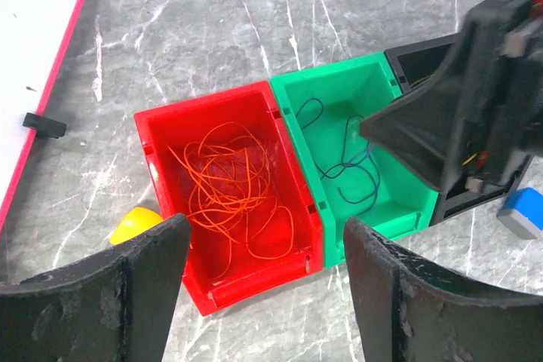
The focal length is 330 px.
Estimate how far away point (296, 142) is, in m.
0.283
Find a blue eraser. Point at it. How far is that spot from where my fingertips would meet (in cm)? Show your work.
Where the fingertips would meet: pixel (265, 221), depth ≈ 14.9 cm
Blue eraser: pixel (525, 213), depth ≈ 37.1 cm
Forward = object depth − fingertip depth = 37.1 − 14.9 = 22.2 cm
Right of the fingertips ≈ 29.0 cm
Down from the fingertips ≈ 1.7 cm
Straight-line distance = √(forward² + right² + down²) = √(22.2² + 29.0² + 1.7²) = 36.6 cm
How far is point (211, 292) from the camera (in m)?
0.282
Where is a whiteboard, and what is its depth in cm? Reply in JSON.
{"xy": [12, 29], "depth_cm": 28.0}
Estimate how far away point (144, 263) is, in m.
0.099
